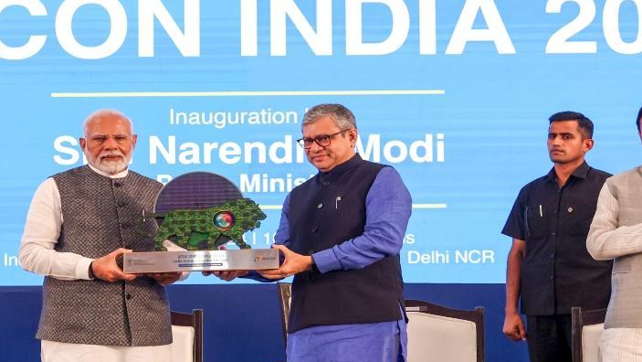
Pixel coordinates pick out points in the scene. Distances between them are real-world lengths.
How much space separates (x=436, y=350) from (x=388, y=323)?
1183mm

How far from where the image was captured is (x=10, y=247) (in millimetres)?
5000

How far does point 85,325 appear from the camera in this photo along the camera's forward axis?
3123mm

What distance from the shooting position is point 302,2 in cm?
512

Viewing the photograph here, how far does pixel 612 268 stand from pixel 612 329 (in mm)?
450

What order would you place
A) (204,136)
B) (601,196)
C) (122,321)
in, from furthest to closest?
(204,136) → (601,196) → (122,321)

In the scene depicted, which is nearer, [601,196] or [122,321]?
[122,321]

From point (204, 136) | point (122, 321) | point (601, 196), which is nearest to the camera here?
point (122, 321)

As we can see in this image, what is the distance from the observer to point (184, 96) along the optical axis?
5.04 meters

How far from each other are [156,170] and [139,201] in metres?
1.69

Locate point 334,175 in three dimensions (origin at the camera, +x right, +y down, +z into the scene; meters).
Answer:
(0.04, -0.01, 3.37)

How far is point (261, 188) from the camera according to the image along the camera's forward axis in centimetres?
496

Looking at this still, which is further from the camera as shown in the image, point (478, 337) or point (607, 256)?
point (478, 337)

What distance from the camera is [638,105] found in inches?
201

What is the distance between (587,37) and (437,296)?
125 centimetres

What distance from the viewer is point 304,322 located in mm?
3282

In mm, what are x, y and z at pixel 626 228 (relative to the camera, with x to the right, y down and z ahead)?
(895, 139, 3620)

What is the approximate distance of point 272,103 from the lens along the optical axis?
16.5 feet

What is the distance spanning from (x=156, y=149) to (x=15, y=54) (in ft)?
2.42

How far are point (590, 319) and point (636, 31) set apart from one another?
144 cm

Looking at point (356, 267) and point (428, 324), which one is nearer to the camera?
point (356, 267)

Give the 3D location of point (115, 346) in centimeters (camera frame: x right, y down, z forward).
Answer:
(-54, 43, 313)

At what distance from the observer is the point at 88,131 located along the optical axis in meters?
3.29
